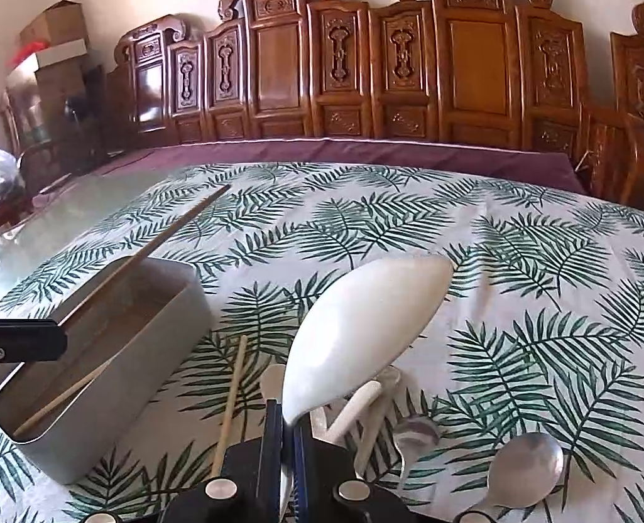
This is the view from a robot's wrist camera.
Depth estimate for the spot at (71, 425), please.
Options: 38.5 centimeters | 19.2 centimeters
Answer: 19.2 centimeters
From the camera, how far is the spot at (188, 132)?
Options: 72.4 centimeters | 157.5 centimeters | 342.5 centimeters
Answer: 157.5 centimeters
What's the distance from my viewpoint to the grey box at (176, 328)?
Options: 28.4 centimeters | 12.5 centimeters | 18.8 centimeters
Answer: 28.4 centimeters
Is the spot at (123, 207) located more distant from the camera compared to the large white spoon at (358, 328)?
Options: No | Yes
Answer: Yes
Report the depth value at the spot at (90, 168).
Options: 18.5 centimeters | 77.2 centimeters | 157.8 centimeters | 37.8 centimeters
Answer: 157.8 centimeters
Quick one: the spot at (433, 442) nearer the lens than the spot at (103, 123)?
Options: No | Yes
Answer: Yes
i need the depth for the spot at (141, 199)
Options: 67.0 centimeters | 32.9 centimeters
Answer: 67.0 centimeters
